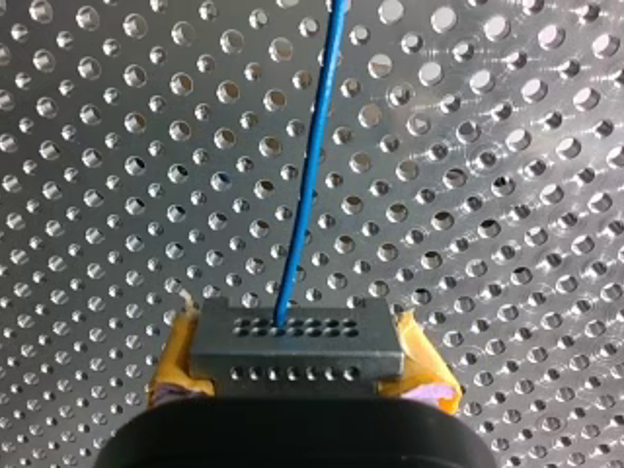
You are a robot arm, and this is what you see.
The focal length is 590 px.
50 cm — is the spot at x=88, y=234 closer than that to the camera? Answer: yes
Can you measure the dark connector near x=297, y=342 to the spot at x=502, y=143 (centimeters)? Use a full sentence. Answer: The vector from the dark connector near x=297, y=342 to the spot at x=502, y=143 has a length of 16.5 cm.
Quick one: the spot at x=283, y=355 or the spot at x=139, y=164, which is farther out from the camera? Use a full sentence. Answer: Of the spot at x=139, y=164 and the spot at x=283, y=355, the more remote from the camera is the spot at x=139, y=164.
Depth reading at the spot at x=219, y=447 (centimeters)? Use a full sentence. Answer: Seen from the camera, the spot at x=219, y=447 lies at a depth of 7.2 cm.
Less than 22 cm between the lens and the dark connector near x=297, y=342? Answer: yes
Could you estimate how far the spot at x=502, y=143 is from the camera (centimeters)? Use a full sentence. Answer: Judging by eye, the spot at x=502, y=143 is 24.5 cm from the camera.
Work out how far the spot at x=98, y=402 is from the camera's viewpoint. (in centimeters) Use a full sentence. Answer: The spot at x=98, y=402 has a depth from the camera of 33.2 cm.
